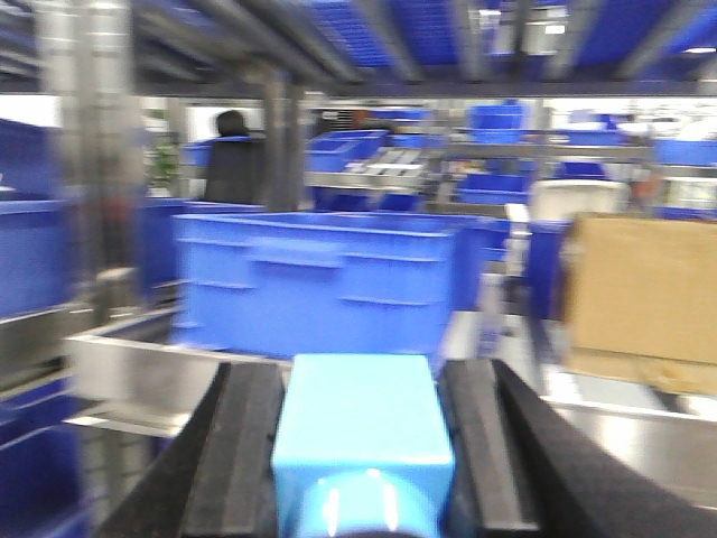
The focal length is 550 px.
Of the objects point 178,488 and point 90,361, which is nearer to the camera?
point 178,488

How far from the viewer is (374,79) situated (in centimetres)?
112.9

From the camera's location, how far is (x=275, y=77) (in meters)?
1.104

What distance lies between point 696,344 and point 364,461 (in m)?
0.653

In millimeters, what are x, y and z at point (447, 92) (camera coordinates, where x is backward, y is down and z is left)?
(-1120, -325, -185)

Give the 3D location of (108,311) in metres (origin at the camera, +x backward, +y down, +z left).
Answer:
(-0.724, 0.076, 0.322)

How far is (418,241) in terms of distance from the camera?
594 millimetres

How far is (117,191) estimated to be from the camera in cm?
70.4

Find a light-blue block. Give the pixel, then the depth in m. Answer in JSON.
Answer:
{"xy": [361, 420], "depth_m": 0.095}

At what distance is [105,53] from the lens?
0.690m

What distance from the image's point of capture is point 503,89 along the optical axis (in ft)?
3.614

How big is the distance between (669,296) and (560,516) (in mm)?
646

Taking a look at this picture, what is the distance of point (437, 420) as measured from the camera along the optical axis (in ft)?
0.316

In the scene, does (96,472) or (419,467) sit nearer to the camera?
(419,467)

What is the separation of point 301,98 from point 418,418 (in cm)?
114.9

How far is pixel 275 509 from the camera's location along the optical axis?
0.271ft

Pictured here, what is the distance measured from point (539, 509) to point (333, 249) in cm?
53.6
